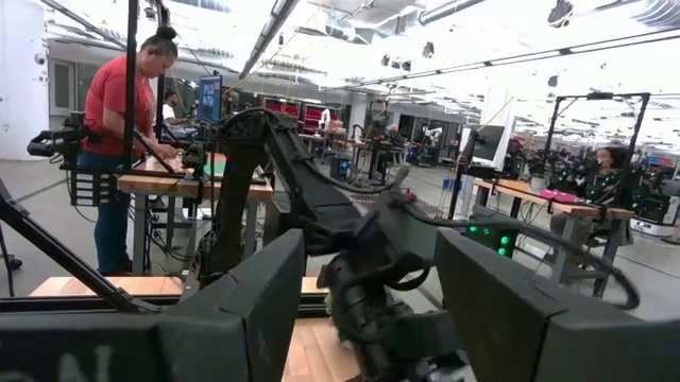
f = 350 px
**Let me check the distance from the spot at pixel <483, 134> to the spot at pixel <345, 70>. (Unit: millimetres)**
Around 2664 millimetres, point to point.

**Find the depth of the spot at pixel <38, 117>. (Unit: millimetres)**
Looks like 4528 millimetres.

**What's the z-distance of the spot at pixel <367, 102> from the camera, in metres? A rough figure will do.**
The camera is 5.76 metres from the spot at pixel <367, 102>.

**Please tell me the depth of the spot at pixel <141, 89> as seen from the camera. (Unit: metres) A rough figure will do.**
It's roughly 1.92 metres from the lens.

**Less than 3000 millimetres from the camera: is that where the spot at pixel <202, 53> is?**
No

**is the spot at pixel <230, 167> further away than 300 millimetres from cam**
Yes

